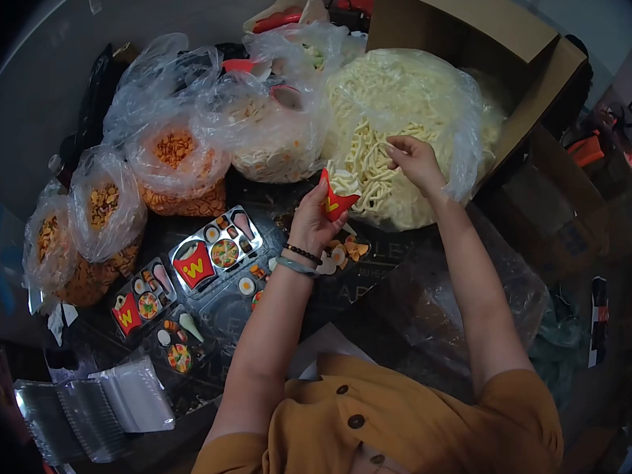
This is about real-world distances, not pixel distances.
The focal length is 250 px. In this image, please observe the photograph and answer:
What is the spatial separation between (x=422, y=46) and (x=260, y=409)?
83.9cm

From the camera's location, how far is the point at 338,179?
1.350ft

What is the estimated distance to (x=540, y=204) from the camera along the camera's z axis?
63.7 cm

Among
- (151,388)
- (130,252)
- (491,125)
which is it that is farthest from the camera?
(130,252)

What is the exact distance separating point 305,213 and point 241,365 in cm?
24.6

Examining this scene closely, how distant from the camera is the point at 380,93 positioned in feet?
1.477

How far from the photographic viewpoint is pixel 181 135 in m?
0.520

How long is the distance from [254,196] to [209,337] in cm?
31.8

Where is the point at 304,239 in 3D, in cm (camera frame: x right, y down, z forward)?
(-1.8, 0.4, 36.5)

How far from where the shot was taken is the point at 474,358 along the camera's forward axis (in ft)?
0.838

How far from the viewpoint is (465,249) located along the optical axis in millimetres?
311

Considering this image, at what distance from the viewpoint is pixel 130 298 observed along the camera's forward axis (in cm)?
41.2

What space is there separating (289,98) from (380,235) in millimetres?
346

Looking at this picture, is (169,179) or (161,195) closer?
(169,179)

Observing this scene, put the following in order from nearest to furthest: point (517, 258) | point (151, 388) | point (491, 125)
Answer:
point (151, 388) < point (491, 125) < point (517, 258)

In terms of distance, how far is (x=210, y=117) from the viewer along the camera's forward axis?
376 millimetres

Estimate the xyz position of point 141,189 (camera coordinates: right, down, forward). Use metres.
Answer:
(-0.382, -0.100, 0.426)

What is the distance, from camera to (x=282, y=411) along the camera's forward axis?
0.794ft

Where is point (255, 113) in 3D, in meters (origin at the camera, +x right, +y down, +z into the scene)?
(-0.150, -0.296, 0.527)

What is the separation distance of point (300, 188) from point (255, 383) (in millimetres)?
401

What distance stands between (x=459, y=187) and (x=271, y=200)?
38.7cm
